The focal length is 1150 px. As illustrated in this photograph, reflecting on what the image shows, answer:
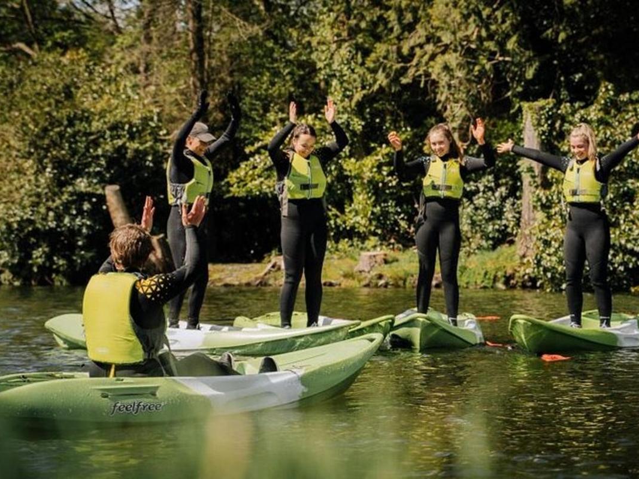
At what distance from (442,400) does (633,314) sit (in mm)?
6879

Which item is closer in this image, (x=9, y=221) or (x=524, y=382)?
(x=524, y=382)

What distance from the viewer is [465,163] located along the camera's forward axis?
36.0 ft

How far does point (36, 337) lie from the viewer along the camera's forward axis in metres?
12.6

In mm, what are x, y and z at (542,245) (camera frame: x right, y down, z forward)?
(3659, 103, 18780)

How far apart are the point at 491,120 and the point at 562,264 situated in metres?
5.77

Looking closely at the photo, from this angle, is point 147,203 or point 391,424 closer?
point 391,424

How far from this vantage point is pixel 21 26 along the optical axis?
34615 millimetres

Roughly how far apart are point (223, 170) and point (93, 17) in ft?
29.1

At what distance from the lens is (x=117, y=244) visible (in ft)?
22.6

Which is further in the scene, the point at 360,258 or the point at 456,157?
the point at 360,258

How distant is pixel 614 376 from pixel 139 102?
704 inches

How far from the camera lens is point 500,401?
809 centimetres

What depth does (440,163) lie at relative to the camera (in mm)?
10943

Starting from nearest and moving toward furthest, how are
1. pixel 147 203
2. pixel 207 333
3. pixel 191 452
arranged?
pixel 191 452 → pixel 147 203 → pixel 207 333

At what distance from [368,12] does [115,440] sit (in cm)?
1778

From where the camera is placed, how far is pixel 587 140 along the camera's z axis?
34.3 ft

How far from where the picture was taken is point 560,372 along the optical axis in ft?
30.9

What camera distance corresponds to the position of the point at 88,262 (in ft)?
77.5

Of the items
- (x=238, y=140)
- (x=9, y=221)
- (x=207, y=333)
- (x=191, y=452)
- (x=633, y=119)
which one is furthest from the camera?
(x=238, y=140)

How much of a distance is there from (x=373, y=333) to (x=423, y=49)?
41.7 ft

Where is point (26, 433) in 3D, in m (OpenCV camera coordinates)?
(-1.75, 1.16, 6.86)

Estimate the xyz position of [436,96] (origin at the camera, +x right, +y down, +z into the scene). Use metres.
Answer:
(2.46, -3.00, 24.07)
